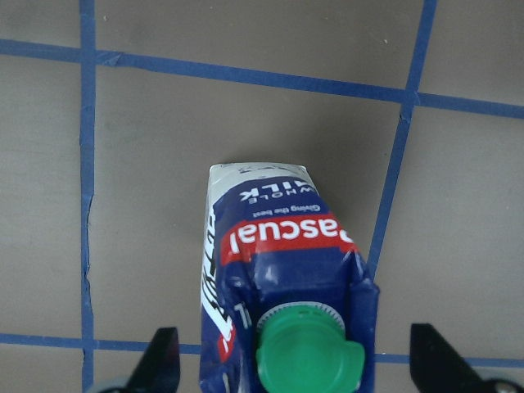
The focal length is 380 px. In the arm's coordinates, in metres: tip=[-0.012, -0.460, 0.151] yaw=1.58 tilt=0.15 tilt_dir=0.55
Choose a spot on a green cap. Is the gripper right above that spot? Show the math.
Green cap: pixel (310, 359)
Going straight down, the gripper lands at: (263, 222)
Offset right in the picture ≈ 0.001 m
Offset up in the picture ≈ 0.014 m (as if seen from straight overhead; perspective puts the point's pixel below the landing spot)
Picture right, in the arm's axes = (cos(yaw), sin(yaw)) = (cos(1.58), sin(1.58)) = (-0.009, 1.000)
Picture up, in the arm's axes = (-sin(yaw), cos(yaw)) = (-1.000, -0.009)
Move = offset right * picture right + offset up * picture up = 0.001 * (-0.009, 1.000) + 0.014 * (-1.000, -0.009) = (-0.014, 0.001) m
Target = tip + move = (-0.012, -0.460) + (-0.014, 0.001) = (-0.026, -0.459) m
Length of the move = sqrt((-0.014)^2 + 0.001^2) = 0.014 m
Lined up (within 0.02 m)? 0.014 < 0.02, so yes
